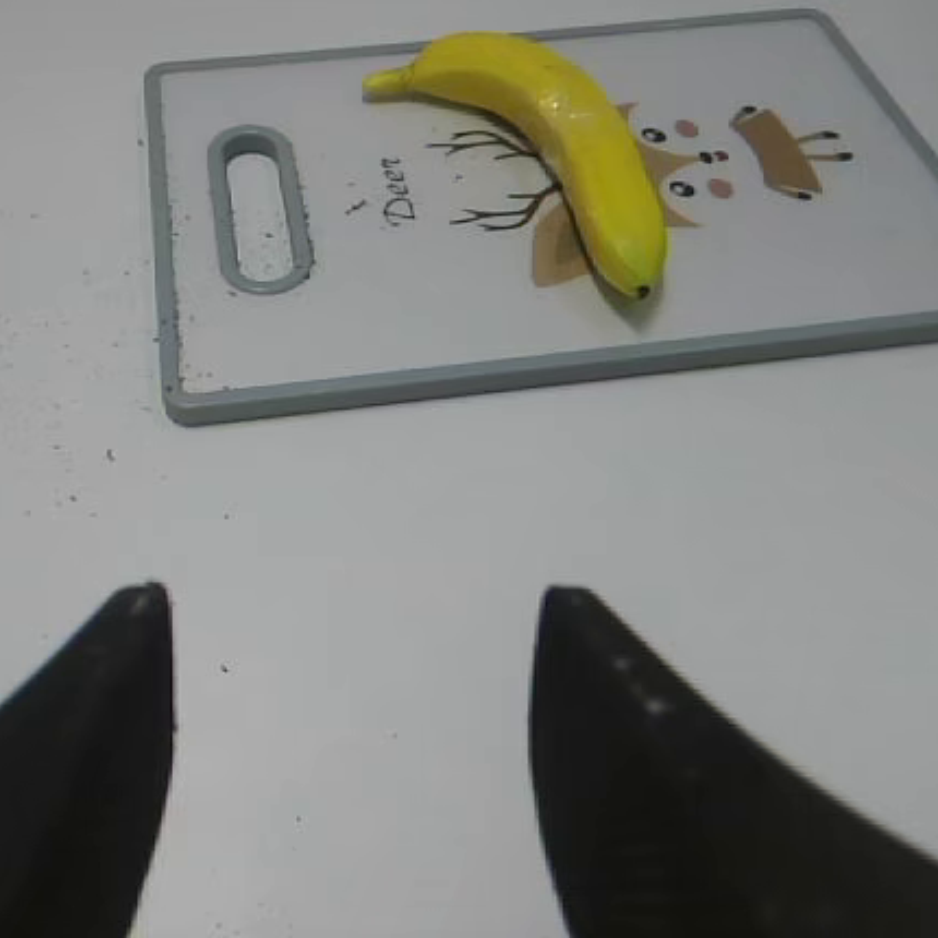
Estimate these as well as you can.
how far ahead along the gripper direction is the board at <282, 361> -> 30.7 centimeters
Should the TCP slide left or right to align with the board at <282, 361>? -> Left
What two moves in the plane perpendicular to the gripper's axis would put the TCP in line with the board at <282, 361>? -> 2.4 centimeters left and 7.0 centimeters down
